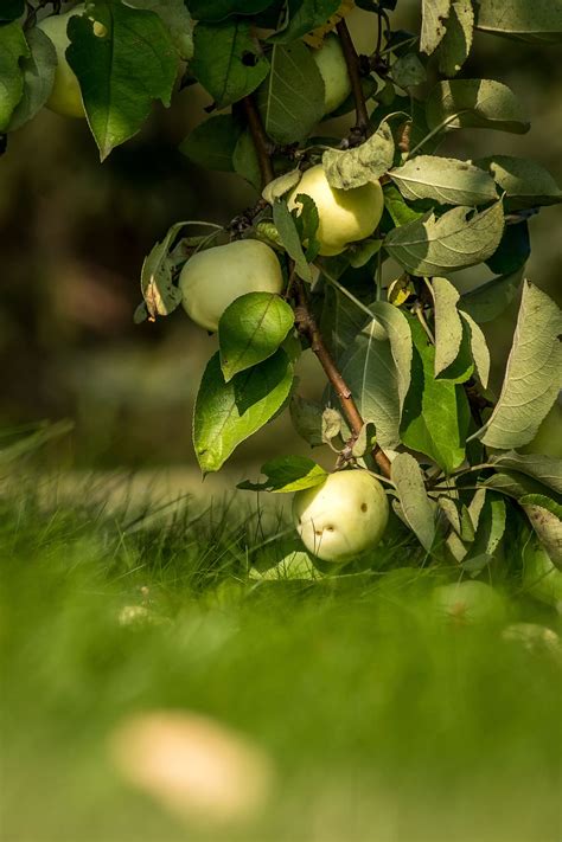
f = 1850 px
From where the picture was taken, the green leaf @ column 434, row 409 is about 44.3 inches away.
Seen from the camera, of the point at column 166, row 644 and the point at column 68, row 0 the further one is the point at column 68, row 0.
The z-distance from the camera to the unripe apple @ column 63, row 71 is 43.7 inches.
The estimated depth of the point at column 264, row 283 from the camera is 43.4 inches.
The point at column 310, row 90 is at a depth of 44.6 inches.
